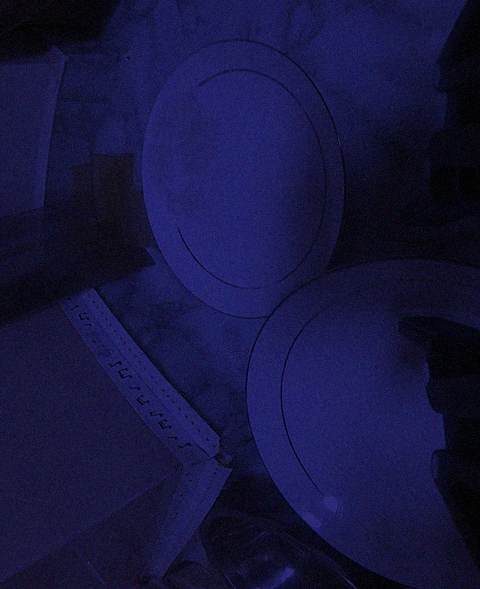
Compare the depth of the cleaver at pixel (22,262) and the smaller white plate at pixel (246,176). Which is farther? The cleaver.
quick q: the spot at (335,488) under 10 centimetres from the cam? No.
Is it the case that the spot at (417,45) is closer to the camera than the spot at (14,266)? Yes.
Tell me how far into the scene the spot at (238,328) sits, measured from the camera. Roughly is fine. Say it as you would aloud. Twenty-eight centimetres.
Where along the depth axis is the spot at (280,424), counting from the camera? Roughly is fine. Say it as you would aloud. Twenty-four centimetres.
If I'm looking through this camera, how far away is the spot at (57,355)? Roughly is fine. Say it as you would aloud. Twenty-seven centimetres.
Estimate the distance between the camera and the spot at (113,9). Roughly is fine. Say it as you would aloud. Twenty-eight centimetres.
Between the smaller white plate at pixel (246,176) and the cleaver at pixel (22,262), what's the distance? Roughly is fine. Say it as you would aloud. Seventeen centimetres.
